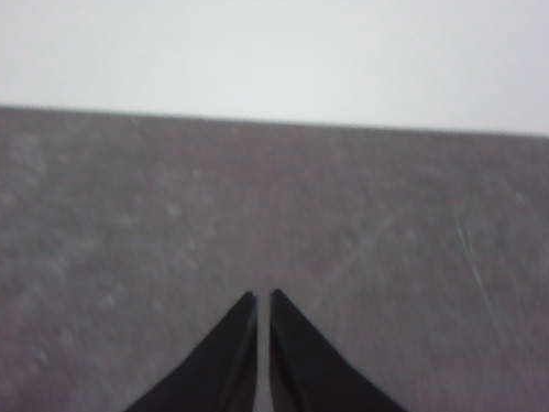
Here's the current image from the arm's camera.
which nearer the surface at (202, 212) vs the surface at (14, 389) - the surface at (14, 389)
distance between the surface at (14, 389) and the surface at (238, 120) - 49.6cm
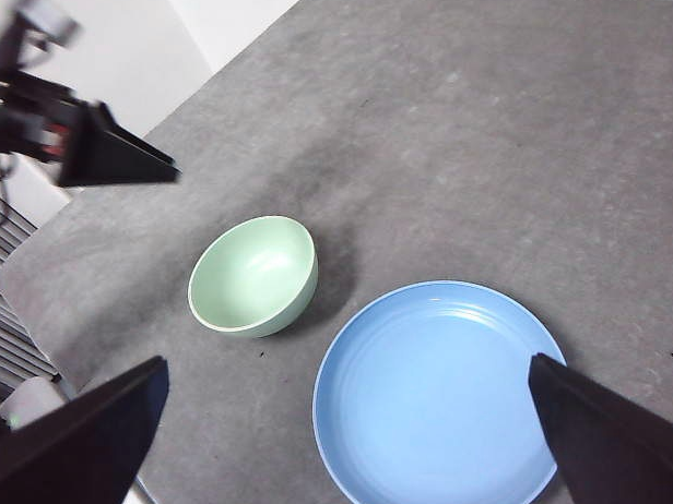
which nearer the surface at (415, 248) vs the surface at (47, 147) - the surface at (47, 147)
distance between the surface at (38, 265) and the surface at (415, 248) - 53.4cm
